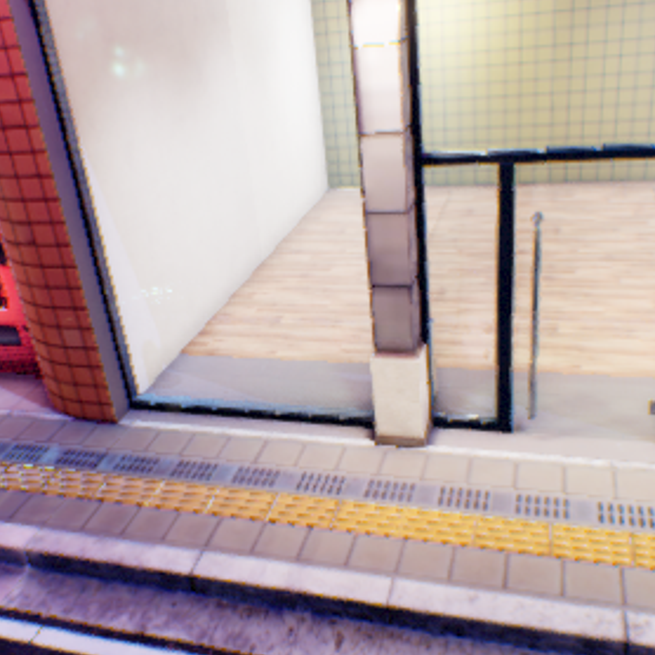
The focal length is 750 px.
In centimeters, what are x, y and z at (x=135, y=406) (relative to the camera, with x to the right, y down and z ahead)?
(-187, 77, 716)

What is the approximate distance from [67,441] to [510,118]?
8622 millimetres

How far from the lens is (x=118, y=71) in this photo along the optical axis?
6835 millimetres

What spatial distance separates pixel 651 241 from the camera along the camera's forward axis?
9803 millimetres

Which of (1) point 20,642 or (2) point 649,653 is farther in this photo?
(1) point 20,642

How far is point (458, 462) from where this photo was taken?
599 cm

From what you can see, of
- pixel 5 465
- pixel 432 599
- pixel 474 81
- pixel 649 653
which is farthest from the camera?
pixel 474 81

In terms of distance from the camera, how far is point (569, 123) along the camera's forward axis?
39.0 feet

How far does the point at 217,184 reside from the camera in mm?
8952

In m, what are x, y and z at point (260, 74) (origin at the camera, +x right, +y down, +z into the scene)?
(-0.94, -3.39, 10.13)

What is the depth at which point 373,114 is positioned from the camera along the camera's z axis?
515cm

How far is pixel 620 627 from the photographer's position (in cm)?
444

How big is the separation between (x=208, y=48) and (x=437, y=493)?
226 inches

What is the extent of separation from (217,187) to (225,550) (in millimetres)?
4920

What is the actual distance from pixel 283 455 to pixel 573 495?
7.46 feet

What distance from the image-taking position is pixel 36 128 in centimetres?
578

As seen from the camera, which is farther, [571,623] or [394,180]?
[394,180]

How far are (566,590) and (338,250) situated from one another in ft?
21.8

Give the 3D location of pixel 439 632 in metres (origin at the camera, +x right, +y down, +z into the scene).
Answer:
(0.68, 1.91, 4.73)

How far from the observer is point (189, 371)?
7.80m

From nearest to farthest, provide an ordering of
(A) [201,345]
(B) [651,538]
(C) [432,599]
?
(C) [432,599] → (B) [651,538] → (A) [201,345]

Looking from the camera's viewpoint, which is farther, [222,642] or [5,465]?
[5,465]

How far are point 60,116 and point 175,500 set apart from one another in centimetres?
321
